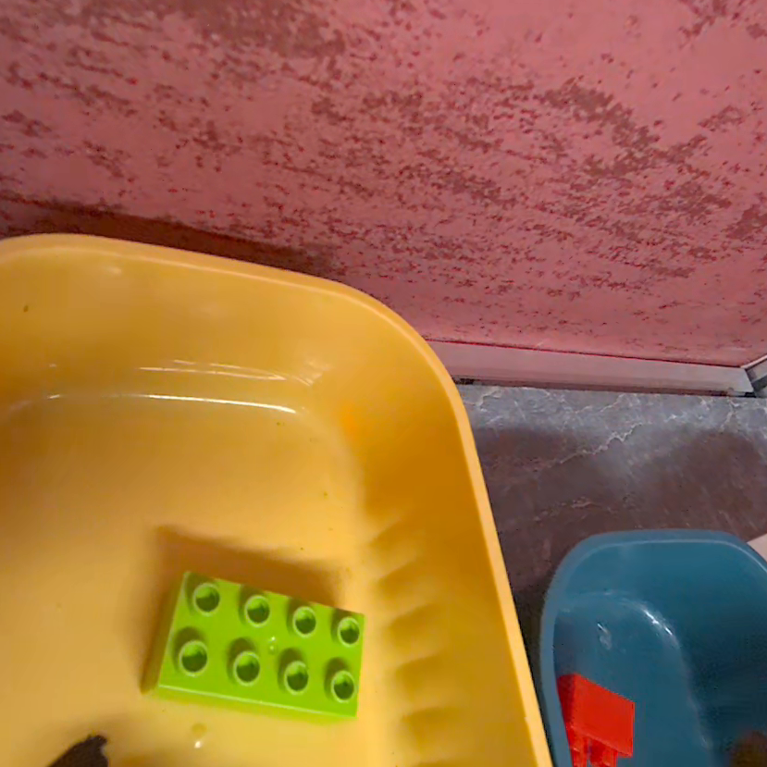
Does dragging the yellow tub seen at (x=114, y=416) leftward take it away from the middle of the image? yes
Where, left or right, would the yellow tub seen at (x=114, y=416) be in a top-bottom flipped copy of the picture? left
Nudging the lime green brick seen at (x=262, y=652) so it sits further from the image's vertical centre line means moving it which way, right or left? left
